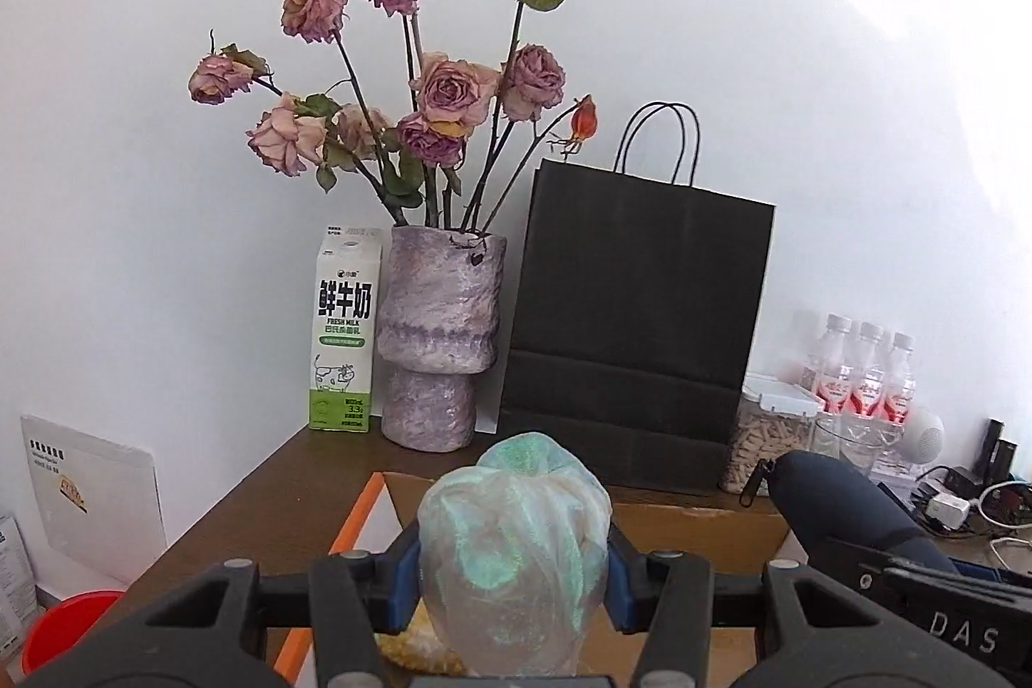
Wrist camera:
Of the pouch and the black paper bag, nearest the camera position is the pouch.
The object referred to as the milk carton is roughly 0.233 m long.
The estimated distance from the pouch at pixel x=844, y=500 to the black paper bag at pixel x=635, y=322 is 0.374 m.
